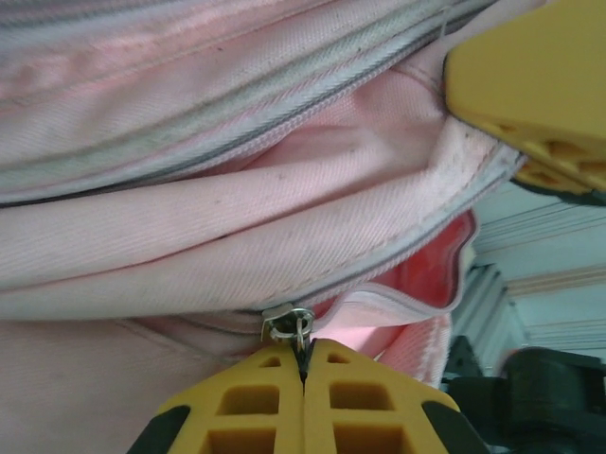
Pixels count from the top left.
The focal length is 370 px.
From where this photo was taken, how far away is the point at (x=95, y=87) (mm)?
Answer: Roughly 82 mm.
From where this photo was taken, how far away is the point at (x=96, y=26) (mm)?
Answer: Roughly 81 mm.
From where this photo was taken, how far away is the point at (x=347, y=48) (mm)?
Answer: Roughly 92 mm.
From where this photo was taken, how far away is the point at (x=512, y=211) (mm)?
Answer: Roughly 588 mm.
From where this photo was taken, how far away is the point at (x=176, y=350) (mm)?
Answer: Roughly 90 mm.
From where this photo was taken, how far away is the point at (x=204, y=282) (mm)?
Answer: Roughly 81 mm.
